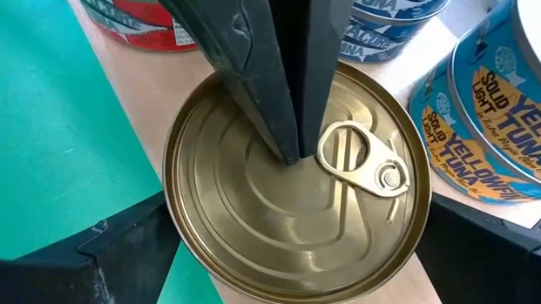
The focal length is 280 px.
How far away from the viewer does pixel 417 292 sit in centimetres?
11.6

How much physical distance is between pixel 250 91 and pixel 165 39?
8.4 cm

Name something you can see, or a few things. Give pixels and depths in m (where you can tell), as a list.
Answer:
- red can (134, 21)
- gold can (291, 196): 0.086 m

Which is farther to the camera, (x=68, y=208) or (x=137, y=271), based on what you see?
(x=68, y=208)

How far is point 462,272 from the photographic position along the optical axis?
0.248 ft

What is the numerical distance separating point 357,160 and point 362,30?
7.7 cm

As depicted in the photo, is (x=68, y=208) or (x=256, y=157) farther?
(x=68, y=208)

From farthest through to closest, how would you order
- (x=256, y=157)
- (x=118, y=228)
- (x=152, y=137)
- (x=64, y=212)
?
(x=64, y=212)
(x=152, y=137)
(x=256, y=157)
(x=118, y=228)

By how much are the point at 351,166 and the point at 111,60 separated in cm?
11.8

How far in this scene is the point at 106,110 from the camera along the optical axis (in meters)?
0.277

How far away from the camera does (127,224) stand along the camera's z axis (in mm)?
72

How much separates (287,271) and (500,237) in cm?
5.2

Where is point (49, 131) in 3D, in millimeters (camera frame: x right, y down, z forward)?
(-204, -19, 260)

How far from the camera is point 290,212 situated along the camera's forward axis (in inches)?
3.33

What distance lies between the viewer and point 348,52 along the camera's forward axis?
150 mm

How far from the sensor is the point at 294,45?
6.9 centimetres

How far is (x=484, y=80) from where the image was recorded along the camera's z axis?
103mm

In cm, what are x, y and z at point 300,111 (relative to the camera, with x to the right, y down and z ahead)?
(0.8, -1.1, 7.7)
